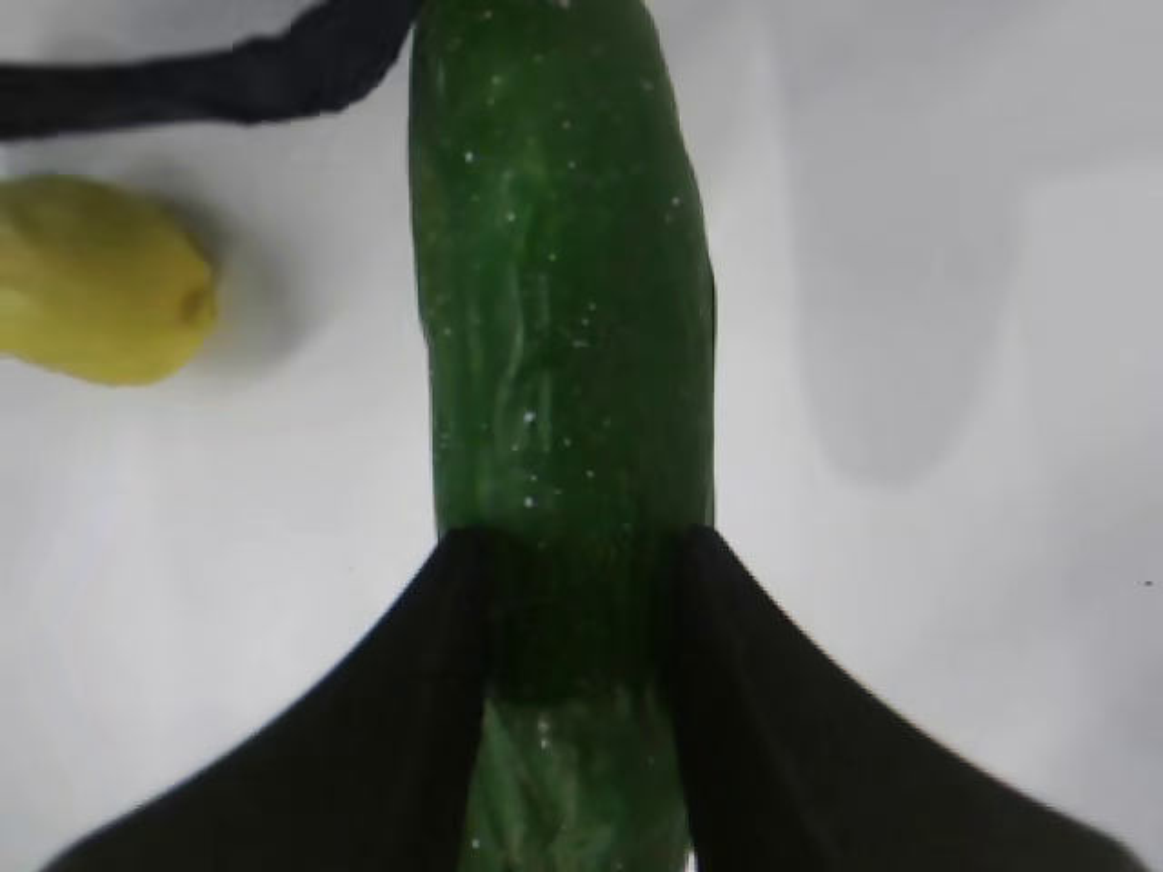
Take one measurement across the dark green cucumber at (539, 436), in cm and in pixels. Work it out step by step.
Real size: about 3.8 cm
Edges: (433, 444), (712, 424)
Size in the image = sqrt((712 - 433)^2 + (444 - 424)^2) = 280 px
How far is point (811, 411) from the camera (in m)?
0.24
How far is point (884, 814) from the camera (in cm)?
6.1
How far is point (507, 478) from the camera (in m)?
0.11
